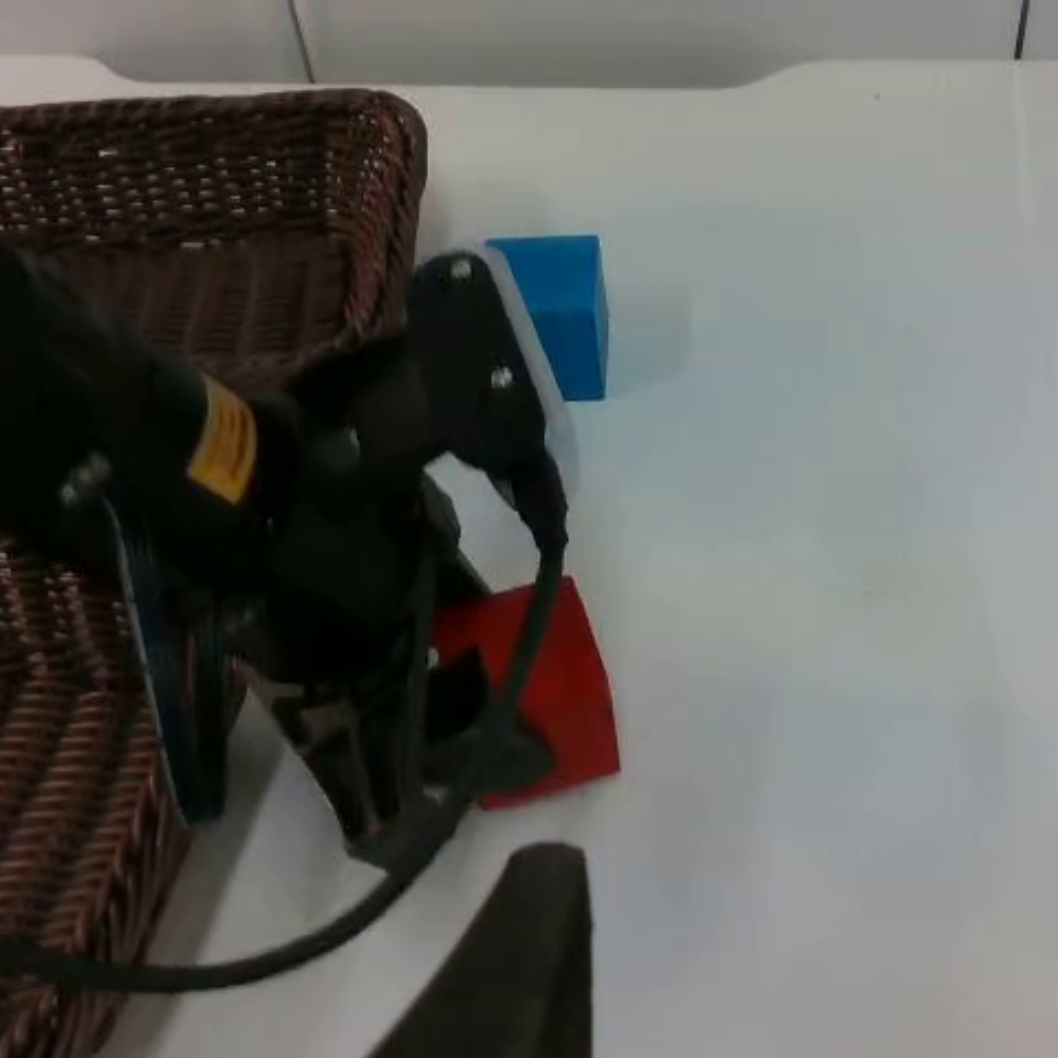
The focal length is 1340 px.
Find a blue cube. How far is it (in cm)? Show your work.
Pixel: (558, 276)
Edge pixels: (542, 236), (564, 398)
Size in the image = sqrt((564 - 542)^2 + (398 - 236)^2) = 163 px
Actual size ≈ 6.7 cm
Distance = focal length * actual size / size in the image = 1340 * 6.7 / 163 = 55.1 cm
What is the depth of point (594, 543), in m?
0.52
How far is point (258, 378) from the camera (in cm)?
49.0
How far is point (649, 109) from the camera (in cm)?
71.6
